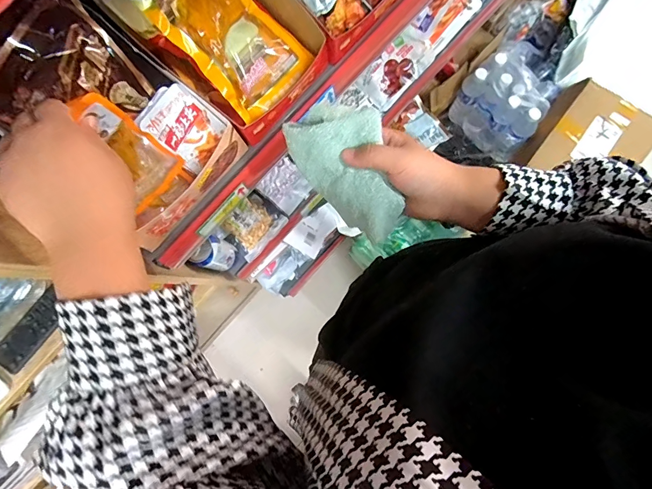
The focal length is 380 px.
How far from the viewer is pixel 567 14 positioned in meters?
1.13

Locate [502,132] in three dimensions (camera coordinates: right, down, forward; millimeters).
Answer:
(486, -308, 1056)

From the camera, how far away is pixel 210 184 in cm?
46.9

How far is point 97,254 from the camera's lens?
0.872 ft

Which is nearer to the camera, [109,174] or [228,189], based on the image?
[109,174]

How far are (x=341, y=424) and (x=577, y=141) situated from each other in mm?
1044

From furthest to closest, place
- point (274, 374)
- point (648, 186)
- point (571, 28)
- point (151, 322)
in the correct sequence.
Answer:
point (274, 374) → point (571, 28) → point (648, 186) → point (151, 322)

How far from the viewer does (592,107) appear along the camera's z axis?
3.380 feet

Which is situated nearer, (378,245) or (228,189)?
(228,189)

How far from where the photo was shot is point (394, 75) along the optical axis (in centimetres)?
88.0

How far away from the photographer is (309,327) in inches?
54.74

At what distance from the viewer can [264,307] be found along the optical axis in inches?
54.36

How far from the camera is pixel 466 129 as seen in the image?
1.18m

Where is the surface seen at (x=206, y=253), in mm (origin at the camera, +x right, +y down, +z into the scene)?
(-224, 17, 723)

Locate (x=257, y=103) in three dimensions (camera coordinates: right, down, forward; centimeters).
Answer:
(-8.5, -17.6, 48.1)

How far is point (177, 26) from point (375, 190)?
0.29 meters

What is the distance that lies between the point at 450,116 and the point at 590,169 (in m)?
0.92

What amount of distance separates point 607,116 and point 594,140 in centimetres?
9.1

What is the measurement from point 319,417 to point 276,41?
455mm

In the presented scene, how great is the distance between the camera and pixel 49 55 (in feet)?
1.31

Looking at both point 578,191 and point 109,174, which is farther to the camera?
point 578,191

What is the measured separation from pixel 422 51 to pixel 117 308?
85.7cm

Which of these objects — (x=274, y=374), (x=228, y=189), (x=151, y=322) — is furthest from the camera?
(x=274, y=374)
